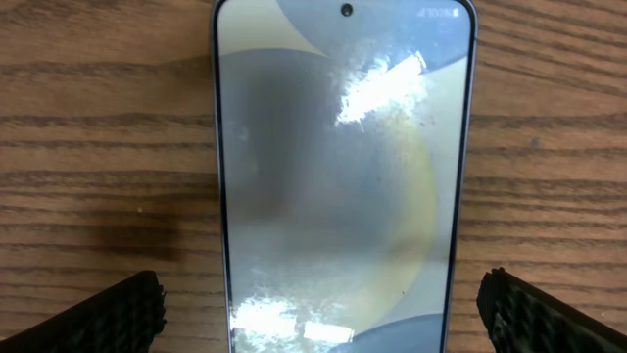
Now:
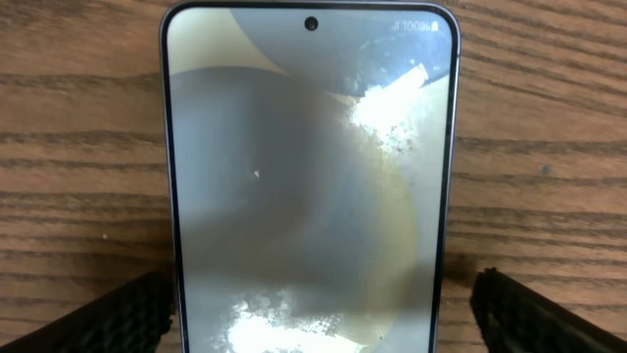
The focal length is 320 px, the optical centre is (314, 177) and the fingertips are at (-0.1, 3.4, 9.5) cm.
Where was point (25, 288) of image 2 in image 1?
[70, 258]
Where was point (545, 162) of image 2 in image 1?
[534, 135]
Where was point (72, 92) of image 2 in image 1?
[109, 78]
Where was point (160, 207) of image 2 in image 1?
[190, 182]
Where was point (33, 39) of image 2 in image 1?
[72, 30]
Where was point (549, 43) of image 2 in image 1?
[538, 27]
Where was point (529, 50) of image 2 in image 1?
[520, 34]
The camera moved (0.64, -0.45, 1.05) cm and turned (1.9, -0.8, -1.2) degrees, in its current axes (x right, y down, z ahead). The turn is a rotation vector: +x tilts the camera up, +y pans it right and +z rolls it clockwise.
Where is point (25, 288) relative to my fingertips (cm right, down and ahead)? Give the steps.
Same point in image 1: (70, 258)
Lens distortion: small
Corrected for the turn = (70, 258) rotated by (-1.9, 0.8, 1.2) degrees = (73, 263)
Parallax in x = 73 - 25 = 48 px
Pixels from centre = 73 - 314 = -241 px
Depth = (focal length * move right - pixels from centre * move ahead) / parallax = (320 * 0.64 - (-241) * 1.05) / 48 = (204.8 - (-253.05)) / 48 = 457.85 / 48 = 9.5 cm
Right of the camera = (x - centre x) * depth / focal length = (25 - 314) * 9.5 / 320 = -8.6 cm
Down from the camera = (y - centre y) * depth / focal length = (288 - 177) * 9.5 / 320 = 3.3 cm
From the fingertips = (right, down, depth) - fingertips = (-8.6, 3.3, 9.5) - (-0.1, 3.4, 9.5) = (-8.5, -0.1, 0.0) cm
Between the fingers? no
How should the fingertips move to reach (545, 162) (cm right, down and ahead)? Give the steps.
Same point in image 1: (534, 135)
Lens distortion: small
Corrected for the turn = (534, 135) rotated by (-1.9, 0.8, 1.2) degrees = (541, 150)
Parallax in y = 150 - 162 = -12 px
Pixels from centre = 150 - 177 = -27 px
Depth = (focal length * move down - pixels from centre * move ahead) / parallax = (320 * (-0.45) - (-27) * 1.05) / (-12) = (-144 - (-28.35)) / (-12) = -115.65 / (-12) = 9.6 cm
Right of the camera = (x - centre x) * depth / focal length = (545 - 314) * 9.6 / 320 = 6.9 cm
Down from the camera = (y - centre y) * depth / focal length = (162 - 177) * 9.6 / 320 = -0.5 cm
From the fingertips = (right, down, depth) - fingertips = (6.9, -0.5, 9.6) - (-0.1, 3.4, 9.5) = (7.0, -3.9, 0.1) cm
Between the fingers? no
